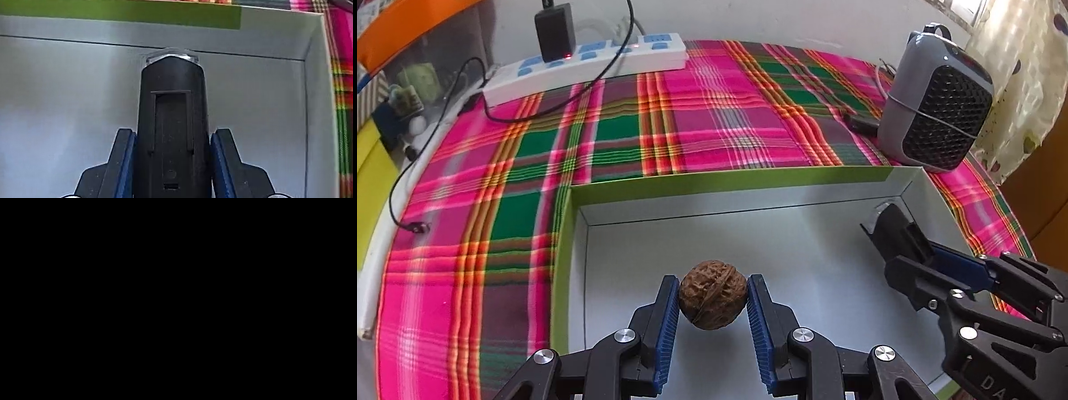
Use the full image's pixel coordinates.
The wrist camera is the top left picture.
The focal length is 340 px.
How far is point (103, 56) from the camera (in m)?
0.18
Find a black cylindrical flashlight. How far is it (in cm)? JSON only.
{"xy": [171, 137], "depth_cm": 11.1}
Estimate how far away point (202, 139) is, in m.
0.11
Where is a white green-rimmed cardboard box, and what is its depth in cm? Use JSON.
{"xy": [85, 10], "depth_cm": 16.7}
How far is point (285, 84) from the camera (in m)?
0.16
